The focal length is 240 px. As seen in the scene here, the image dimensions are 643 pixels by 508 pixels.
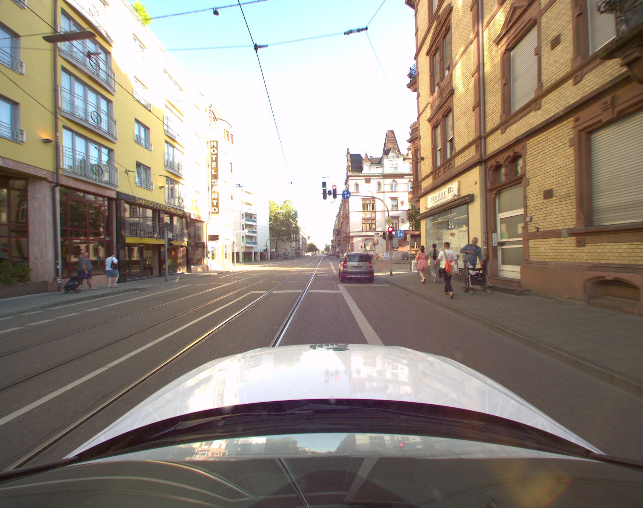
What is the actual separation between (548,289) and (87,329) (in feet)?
37.6

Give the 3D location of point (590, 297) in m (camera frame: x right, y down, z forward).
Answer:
(5.94, 0.99, 5.40)

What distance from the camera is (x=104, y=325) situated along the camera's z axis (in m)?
5.96

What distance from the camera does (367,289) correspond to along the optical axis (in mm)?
10437

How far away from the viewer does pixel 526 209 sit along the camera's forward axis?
702 cm

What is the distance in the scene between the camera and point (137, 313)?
7121 millimetres

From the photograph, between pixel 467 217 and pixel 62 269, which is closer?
pixel 467 217

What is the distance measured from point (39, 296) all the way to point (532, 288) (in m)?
18.3

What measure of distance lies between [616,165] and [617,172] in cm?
13

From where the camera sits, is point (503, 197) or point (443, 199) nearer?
point (503, 197)

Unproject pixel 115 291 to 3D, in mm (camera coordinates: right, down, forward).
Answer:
(-10315, 1889, 11781)

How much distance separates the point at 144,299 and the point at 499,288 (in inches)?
519

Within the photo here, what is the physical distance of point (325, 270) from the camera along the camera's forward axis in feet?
71.2

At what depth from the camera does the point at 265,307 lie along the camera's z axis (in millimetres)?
7175

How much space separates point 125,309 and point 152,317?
2.14m

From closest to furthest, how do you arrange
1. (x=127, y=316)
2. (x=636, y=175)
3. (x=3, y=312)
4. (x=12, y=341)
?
1. (x=636, y=175)
2. (x=12, y=341)
3. (x=127, y=316)
4. (x=3, y=312)

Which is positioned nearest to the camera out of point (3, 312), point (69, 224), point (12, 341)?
point (12, 341)

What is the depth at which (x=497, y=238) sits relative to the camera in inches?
334

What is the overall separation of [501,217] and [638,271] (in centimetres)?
406

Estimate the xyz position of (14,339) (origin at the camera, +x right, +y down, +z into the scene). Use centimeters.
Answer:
(-665, 184, 514)

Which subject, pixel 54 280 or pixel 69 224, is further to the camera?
pixel 69 224

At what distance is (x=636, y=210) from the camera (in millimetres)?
4726

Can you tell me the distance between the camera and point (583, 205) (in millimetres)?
5562
